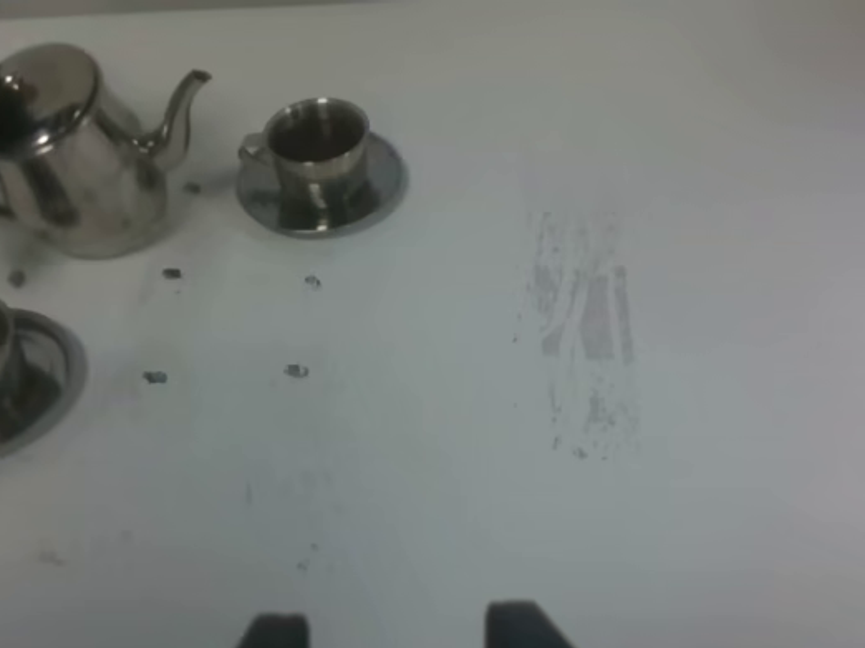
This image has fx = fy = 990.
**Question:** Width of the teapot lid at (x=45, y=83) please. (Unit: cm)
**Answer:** 4.4 centimetres.

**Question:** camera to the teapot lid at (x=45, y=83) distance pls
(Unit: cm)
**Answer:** 48.3 centimetres.

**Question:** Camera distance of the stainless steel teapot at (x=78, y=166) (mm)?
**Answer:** 494 millimetres.

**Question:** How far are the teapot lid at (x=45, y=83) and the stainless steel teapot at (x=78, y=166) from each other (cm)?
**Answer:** 4.0 centimetres.

